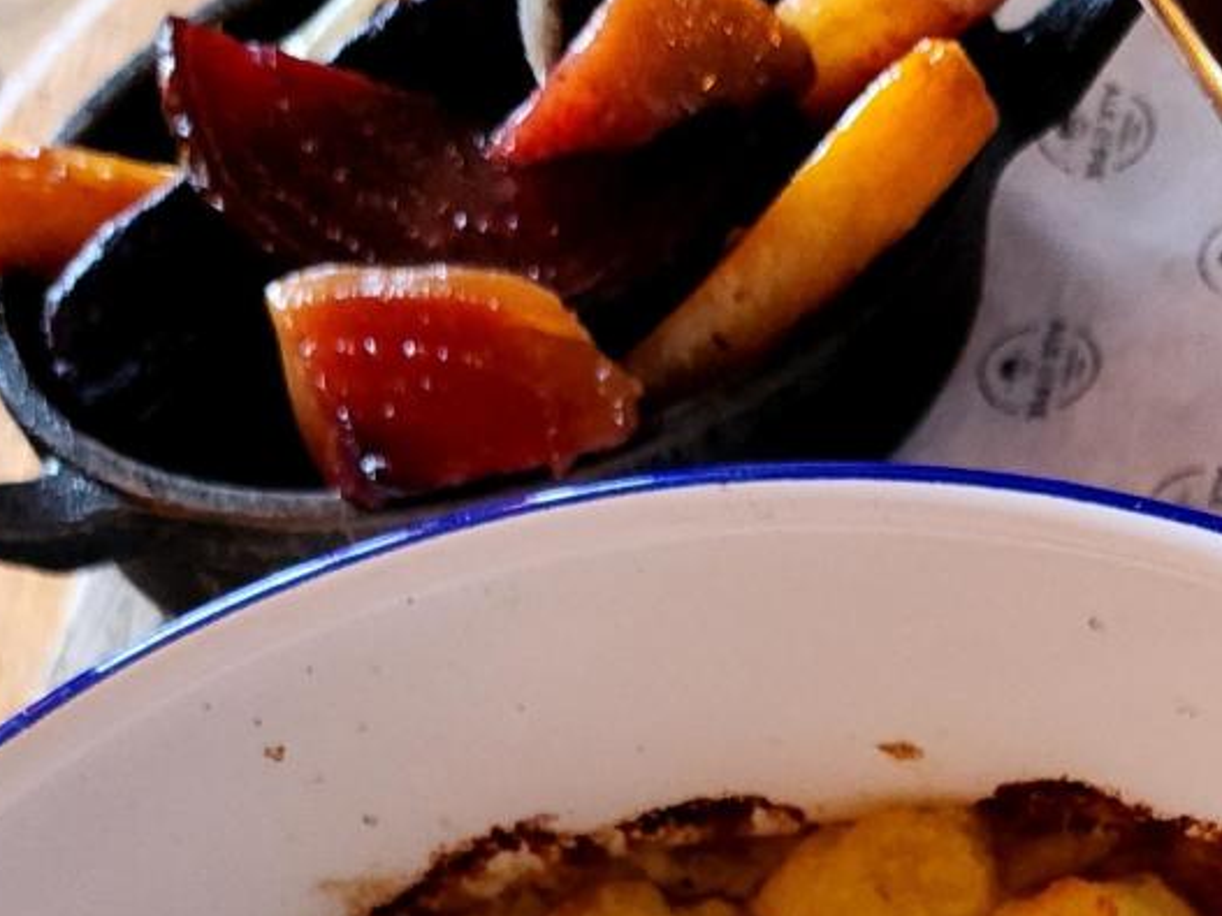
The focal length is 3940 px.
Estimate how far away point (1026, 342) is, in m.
0.591
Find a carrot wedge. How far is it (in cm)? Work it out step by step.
Pixel: (826, 216)
Edge pixels: (650, 393), (975, 68)
Apparent span = √((975 − 650)² + (393 − 68)²) = 460 px
Physical span ≈ 6.1 cm
Depth = focal length × physical span ÷ apparent span = 3940 × 6.1 ÷ 460 = 52.2 cm
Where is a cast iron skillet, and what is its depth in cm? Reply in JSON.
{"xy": [277, 529], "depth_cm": 51.9}
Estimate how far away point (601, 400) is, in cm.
51.7
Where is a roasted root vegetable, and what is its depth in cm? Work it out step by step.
Pixel: (437, 175)
Edge pixels: (172, 128), (729, 226)
Apparent span = √((729 − 172)² + (226 − 128)²) = 566 px
Physical span ≈ 7.7 cm
Depth = focal length × physical span ÷ apparent span = 3940 × 7.7 ÷ 566 = 53.6 cm
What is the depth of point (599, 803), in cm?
50.5
